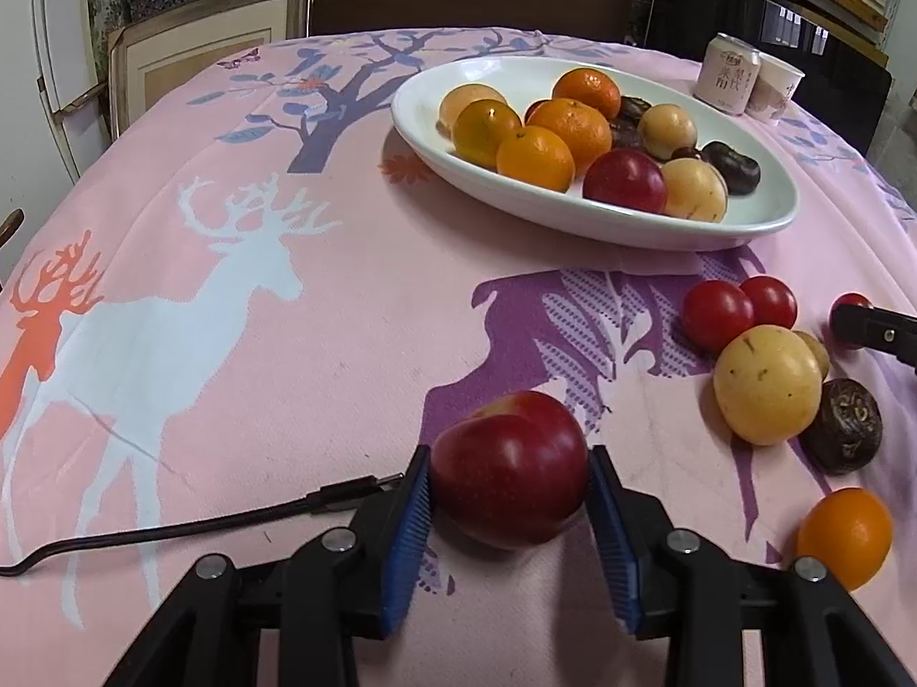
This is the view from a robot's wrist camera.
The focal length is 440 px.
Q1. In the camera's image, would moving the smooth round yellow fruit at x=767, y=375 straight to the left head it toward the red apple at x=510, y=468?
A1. Yes

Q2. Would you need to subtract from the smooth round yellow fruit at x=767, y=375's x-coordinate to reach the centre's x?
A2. Yes

